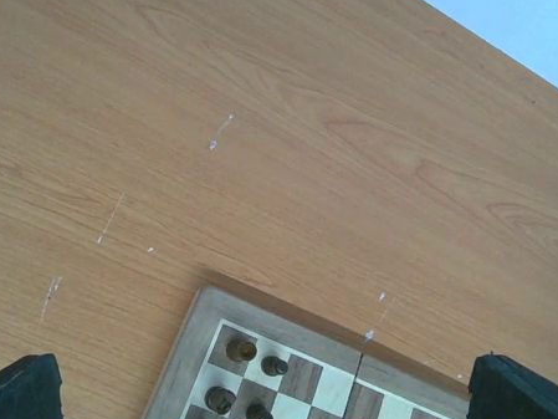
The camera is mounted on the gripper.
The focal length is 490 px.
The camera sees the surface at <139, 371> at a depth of 36.4 centimeters.
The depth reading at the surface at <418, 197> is 49.2 centimeters.
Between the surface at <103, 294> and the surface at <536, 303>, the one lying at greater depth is the surface at <536, 303>.
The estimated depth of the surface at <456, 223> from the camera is 50.0 centimeters.
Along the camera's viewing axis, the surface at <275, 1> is 49.2 centimeters out.
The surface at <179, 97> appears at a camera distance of 43.0 centimeters.
